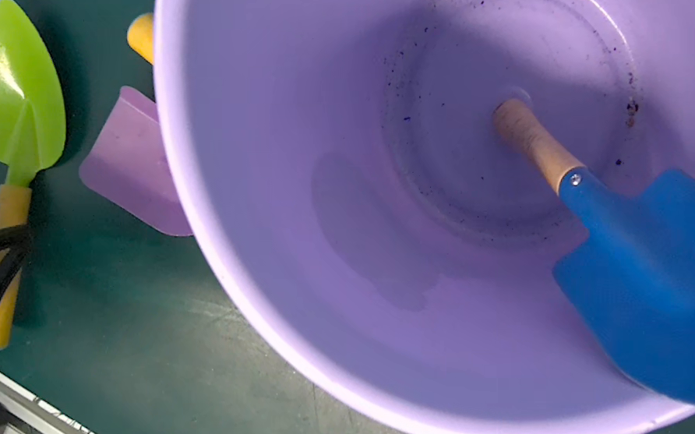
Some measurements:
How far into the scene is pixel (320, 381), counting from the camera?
around 157mm
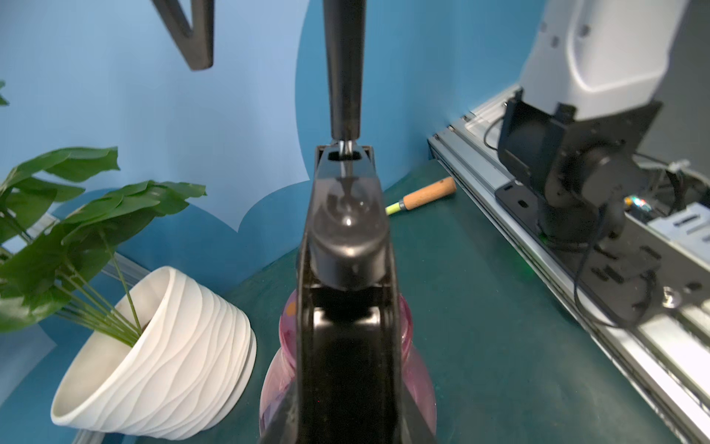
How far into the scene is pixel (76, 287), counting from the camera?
around 288mm
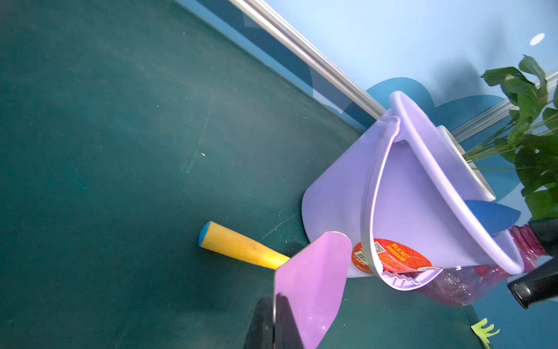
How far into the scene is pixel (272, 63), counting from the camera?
around 456mm
